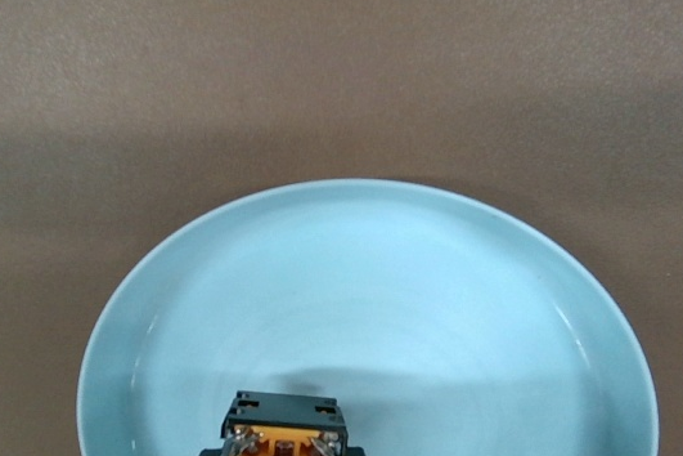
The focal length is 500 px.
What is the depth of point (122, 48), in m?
0.142
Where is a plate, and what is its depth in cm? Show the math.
Position in the image: (470, 349)
Edge pixels: (91, 335), (653, 397)
Size in pixels = √((653 − 91)² + (397 − 335)²) = 565 px
Real size ≈ 16.8 cm
Distance from the camera = focal length × real size / size in pixels = 500 × 16.8 / 565 = 14.9 cm
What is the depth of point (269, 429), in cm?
14.1
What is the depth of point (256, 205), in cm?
14.2
